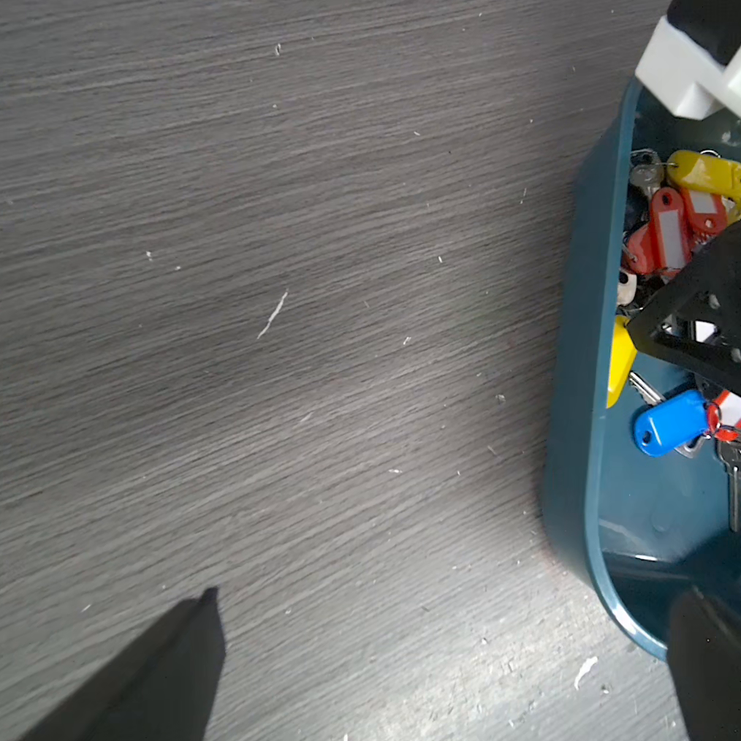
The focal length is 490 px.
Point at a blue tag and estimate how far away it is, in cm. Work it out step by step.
Position in the image: (669, 423)
Edge pixels: (635, 441), (707, 408)
Apparent size = sqrt((707 - 635)**2 + (441 - 408)**2) = 79 px
Physical size ~ 4.1 cm
Distance from the camera = focal length * physical size / apparent size = 490 * 4.1 / 79 = 25.4 cm
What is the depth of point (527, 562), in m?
0.233
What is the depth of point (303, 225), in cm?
23.1
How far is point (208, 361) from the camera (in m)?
0.211
